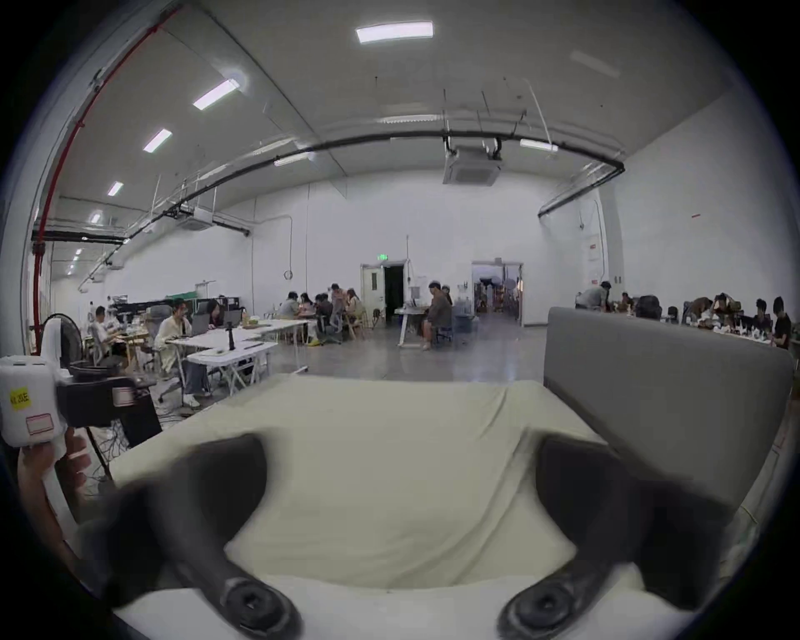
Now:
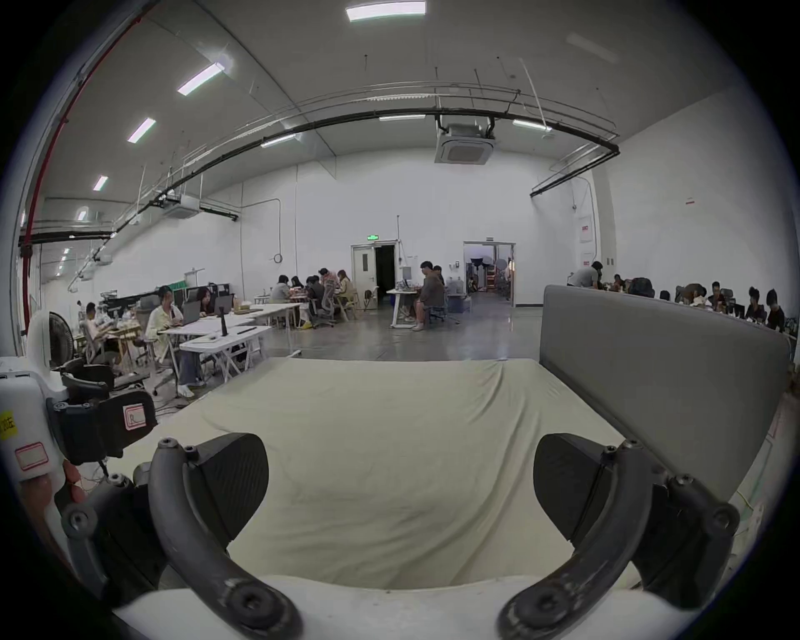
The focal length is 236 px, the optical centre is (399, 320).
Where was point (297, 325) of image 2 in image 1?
[305, 342]
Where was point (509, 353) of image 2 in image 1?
[517, 374]
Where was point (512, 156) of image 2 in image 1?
[520, 176]
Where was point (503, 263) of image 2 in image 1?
[511, 283]
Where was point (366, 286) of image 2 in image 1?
[375, 305]
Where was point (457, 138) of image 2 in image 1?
[465, 160]
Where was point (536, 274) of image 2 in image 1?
[545, 294]
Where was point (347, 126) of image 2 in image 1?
[358, 146]
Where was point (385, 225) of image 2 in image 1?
[394, 245]
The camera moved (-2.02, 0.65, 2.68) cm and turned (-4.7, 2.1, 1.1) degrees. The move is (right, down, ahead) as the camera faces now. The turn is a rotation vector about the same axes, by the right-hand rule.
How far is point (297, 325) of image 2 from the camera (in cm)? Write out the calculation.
In image 1: (305, 342)
Lens distortion: small
Without the rotation = (305, 342) rotated by (4.7, -2.1, -1.1) degrees = (296, 325)
Parallax in x = 296 - 297 = -1 px, too small to triangulate
Depth by eye ≈ 519.3 cm
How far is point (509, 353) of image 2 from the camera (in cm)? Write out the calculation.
In image 1: (517, 374)
Lens distortion: too large to triangulate
Depth by eye ≈ 311.5 cm
